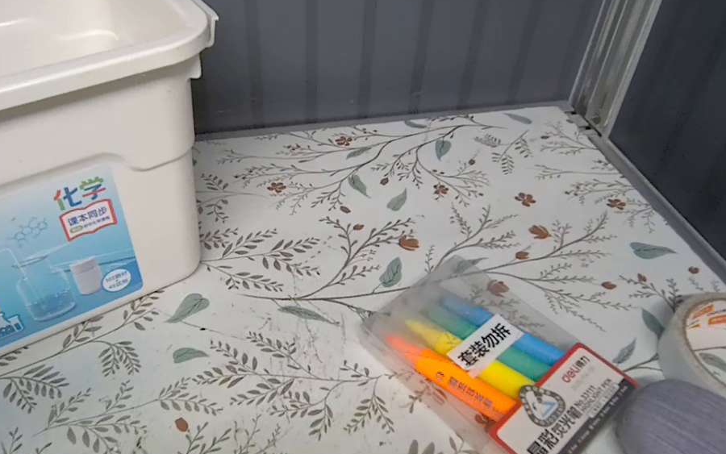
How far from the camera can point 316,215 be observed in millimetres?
450

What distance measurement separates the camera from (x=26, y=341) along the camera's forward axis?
32.4cm

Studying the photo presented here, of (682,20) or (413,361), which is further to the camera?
(682,20)

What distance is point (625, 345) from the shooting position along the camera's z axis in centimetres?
36.9

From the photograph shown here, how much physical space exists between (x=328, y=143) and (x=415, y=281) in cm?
18.5

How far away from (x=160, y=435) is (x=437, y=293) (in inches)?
7.76

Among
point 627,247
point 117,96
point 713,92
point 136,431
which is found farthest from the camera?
point 713,92

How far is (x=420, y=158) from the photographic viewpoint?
0.518 metres

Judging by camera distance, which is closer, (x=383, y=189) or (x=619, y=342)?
(x=619, y=342)

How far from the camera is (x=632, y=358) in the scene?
0.362 metres

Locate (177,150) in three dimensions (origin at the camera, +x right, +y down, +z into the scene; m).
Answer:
(-0.111, -0.041, 0.313)

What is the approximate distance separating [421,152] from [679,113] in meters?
0.245

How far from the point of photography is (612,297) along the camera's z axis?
40.1cm

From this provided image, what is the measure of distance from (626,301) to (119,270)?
0.347m

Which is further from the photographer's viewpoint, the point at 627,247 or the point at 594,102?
the point at 594,102

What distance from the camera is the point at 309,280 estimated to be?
0.396m

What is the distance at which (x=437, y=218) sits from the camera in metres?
0.456

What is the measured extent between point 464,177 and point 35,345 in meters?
0.365

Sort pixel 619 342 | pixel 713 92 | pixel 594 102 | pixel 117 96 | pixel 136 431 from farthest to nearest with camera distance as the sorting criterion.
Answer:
pixel 594 102
pixel 713 92
pixel 619 342
pixel 136 431
pixel 117 96

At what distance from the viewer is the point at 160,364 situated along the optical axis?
1.092 ft

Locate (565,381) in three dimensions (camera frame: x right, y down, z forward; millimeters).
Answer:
(115, 85, 323)

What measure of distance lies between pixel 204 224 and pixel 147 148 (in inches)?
5.51

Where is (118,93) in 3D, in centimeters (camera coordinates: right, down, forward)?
(-12.5, -6.3, 26.9)
